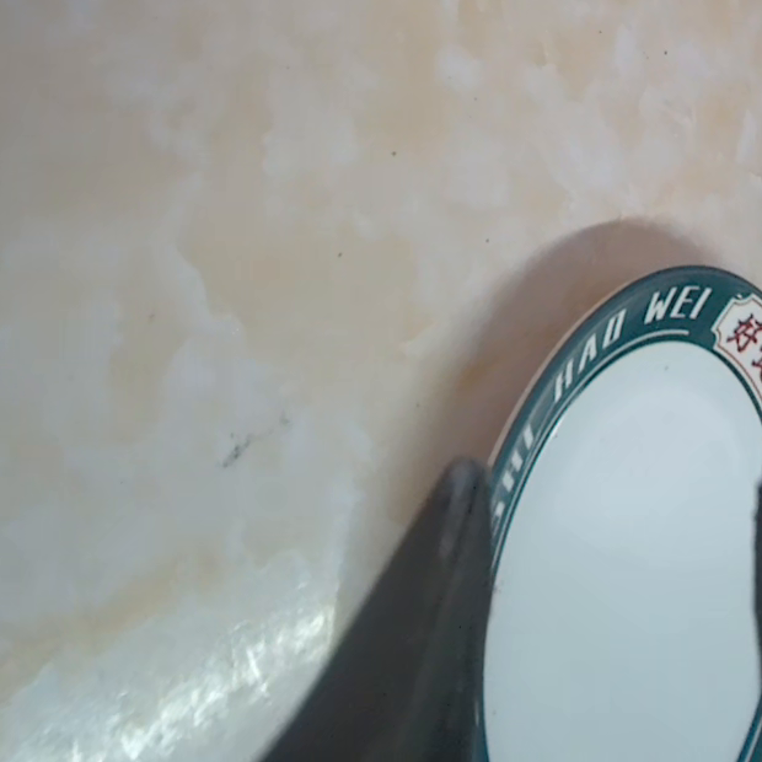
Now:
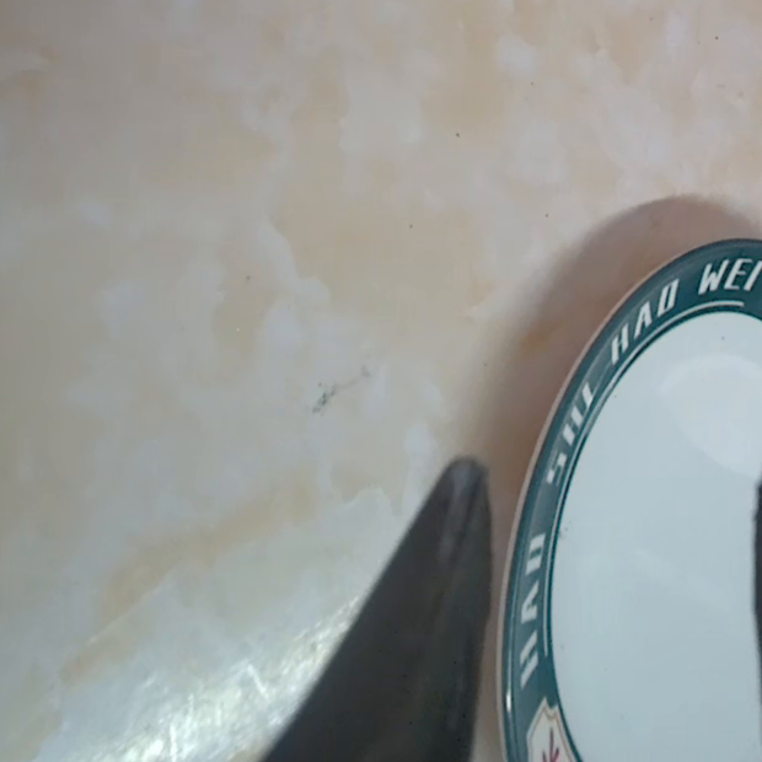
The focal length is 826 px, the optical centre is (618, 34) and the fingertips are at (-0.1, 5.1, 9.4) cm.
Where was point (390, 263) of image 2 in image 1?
[315, 297]
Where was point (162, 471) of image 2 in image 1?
[41, 545]
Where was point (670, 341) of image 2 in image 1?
[614, 374]
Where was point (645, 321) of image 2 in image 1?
[591, 354]
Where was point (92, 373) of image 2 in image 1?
out of view
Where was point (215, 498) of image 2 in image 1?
[104, 573]
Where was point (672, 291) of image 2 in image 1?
[619, 322]
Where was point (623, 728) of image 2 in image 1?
out of view
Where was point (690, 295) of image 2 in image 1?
[636, 325]
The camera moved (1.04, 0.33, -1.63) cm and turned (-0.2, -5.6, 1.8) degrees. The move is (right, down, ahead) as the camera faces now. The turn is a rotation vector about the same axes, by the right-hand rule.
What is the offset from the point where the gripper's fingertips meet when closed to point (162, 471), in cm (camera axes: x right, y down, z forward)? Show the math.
Match in image 1: (41, 545)
Lens distortion: small
Corrected for the turn = (41, 545) rotated by (0.2, 5.6, -1.8) degrees = (170, 527)
Disparity in y = 527 - 471 = 56 px
Pixels from centre = 527 - 34 = 493 px
Depth = (focal length * move down - pixels from centre * move ahead) / disparity = (826 * 0.33 - 493 * (-1.63)) / 56 = (272.58 - (-803.59)) / 56 = 1076.17 / 56 = 19.2 cm
Right of the camera ≈ -10.5 cm
Down from the camera ≈ 9.6 cm
From the fingertips = (right, down, depth) - fingertips = (-10.5, 9.6, 19.2) - (-0.1, 5.1, 9.4) = (-10.4, 4.5, 9.8) cm
If I closed now, would that point be between the fingertips? no
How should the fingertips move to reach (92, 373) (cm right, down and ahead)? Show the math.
Match in image 1: out of view, so can't triangulate
Depth by eye ≈ 18.9 cm
Right of the camera ≈ -12.0 cm
Down from the camera ≈ 7.2 cm
From the fingertips = (right, down, depth) - fingertips = (-12.0, 7.2, 18.9) - (-0.1, 5.1, 9.4) = (-11.9, 2.1, 9.5) cm
If I closed now, would that point be between the fingertips? no
